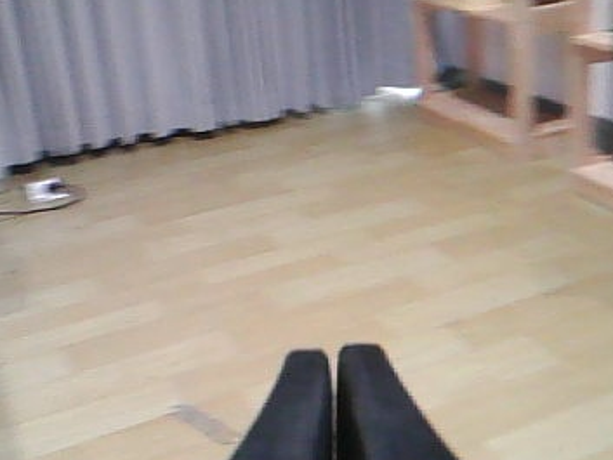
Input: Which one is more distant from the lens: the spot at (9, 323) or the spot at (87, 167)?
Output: The spot at (87, 167), I'd say.
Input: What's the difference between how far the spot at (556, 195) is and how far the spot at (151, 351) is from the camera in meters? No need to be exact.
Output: 0.6 meters, approximately.
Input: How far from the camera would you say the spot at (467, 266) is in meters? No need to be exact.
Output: About 2.1 meters.
